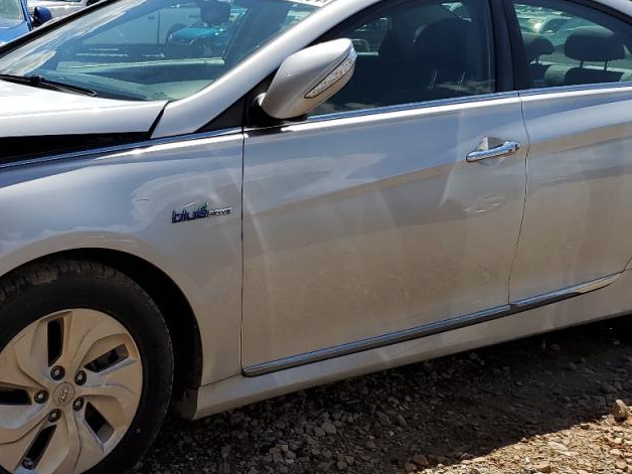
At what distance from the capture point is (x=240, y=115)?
3.25 meters

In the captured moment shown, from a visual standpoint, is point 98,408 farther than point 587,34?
No

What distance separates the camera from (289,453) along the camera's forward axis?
361 cm

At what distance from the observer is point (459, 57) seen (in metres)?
3.96

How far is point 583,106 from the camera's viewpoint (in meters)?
4.27

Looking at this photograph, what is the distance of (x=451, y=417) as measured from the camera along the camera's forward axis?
406cm

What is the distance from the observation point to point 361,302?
357 cm

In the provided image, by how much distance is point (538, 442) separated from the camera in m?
3.92

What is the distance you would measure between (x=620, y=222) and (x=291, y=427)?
5.44 feet

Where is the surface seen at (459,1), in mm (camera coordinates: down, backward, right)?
(-894, -3997, 539)

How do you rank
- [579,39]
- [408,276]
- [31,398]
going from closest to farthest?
[31,398], [408,276], [579,39]

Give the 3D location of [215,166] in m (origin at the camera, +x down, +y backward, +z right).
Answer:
(-0.21, -3.14, -0.30)

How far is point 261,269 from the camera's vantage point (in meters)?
3.25

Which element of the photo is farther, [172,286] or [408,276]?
[408,276]

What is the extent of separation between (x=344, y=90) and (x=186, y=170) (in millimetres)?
762

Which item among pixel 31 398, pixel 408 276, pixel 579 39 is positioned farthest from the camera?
pixel 579 39

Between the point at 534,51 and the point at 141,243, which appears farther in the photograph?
the point at 534,51

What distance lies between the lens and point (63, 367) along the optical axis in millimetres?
2890

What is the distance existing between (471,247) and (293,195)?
2.80 ft

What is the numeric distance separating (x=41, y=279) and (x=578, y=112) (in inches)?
93.5

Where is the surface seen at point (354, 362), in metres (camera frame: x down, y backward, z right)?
(0.43, -3.62, 0.13)

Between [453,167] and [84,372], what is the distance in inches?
60.3

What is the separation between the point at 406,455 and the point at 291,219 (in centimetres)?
99
